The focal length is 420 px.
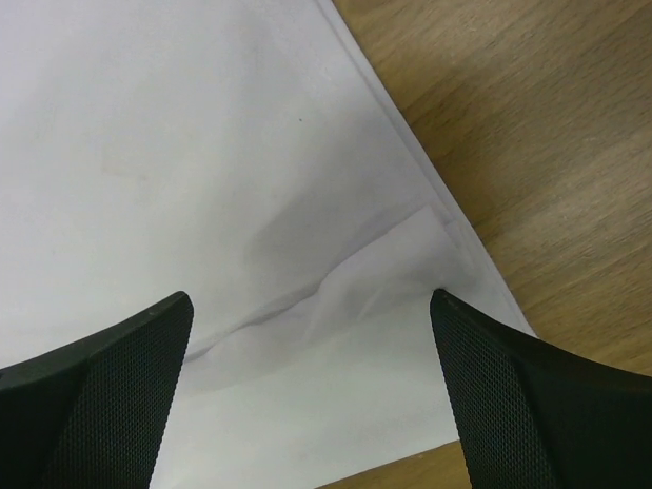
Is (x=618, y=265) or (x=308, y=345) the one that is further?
(x=308, y=345)

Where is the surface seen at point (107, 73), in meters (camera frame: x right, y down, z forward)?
(-0.088, -0.069, 0.165)

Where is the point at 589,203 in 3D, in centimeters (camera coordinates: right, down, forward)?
(9.1, -1.4, 14.1)

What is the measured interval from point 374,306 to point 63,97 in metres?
0.157

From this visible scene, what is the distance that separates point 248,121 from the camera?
15.9 cm

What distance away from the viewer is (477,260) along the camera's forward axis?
0.156 metres

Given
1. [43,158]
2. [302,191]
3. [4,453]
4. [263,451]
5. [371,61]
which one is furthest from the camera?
[263,451]

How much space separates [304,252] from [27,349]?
17.7 centimetres

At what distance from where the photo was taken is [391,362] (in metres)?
0.179

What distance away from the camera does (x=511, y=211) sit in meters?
0.148

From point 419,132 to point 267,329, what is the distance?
0.351 ft

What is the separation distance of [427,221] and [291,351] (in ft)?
0.280

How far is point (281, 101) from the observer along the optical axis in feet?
0.503

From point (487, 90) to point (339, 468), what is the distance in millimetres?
183

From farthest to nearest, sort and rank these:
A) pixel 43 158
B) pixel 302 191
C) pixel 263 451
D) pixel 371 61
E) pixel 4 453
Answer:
pixel 263 451 > pixel 43 158 > pixel 302 191 > pixel 371 61 > pixel 4 453

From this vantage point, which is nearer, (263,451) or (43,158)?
(43,158)

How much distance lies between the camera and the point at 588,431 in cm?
6.0

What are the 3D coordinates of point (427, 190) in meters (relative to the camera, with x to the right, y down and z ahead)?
(0.037, -0.020, 0.152)

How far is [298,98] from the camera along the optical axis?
0.152 meters

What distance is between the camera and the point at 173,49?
156mm

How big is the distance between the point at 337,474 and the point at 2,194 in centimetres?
21.4

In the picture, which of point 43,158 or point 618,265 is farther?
point 43,158

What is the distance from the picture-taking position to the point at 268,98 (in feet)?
0.506
